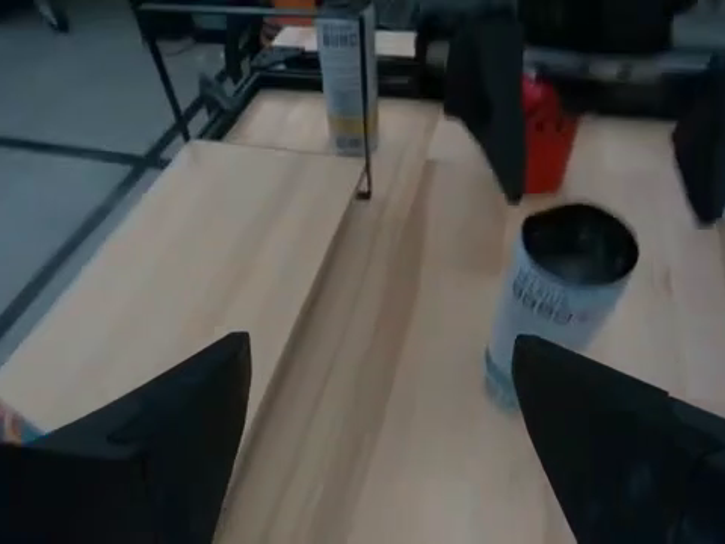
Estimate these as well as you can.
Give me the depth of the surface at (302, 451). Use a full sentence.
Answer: The image puts the surface at (302, 451) at a depth of 33.6 cm.
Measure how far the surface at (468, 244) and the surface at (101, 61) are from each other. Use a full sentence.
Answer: The surface at (468, 244) and the surface at (101, 61) sit about 305.0 cm from each other.
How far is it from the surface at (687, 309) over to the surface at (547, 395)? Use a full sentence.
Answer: The distance from the surface at (687, 309) to the surface at (547, 395) is 37.7 cm.
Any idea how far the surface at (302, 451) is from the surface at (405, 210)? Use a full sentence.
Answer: The real-world distance between the surface at (302, 451) and the surface at (405, 210) is approximately 25.5 cm.
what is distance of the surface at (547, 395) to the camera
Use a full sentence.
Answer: From the viewpoint of this photo, the surface at (547, 395) is 9.4 cm away.
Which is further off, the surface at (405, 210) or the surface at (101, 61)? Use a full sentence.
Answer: Comparing the surface at (101, 61) and the surface at (405, 210), the more distant object is the surface at (101, 61).
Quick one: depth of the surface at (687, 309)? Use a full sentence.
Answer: The surface at (687, 309) has a depth from the camera of 39.5 cm.
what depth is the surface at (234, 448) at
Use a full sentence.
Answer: The scene depth at the surface at (234, 448) is 9.2 cm.
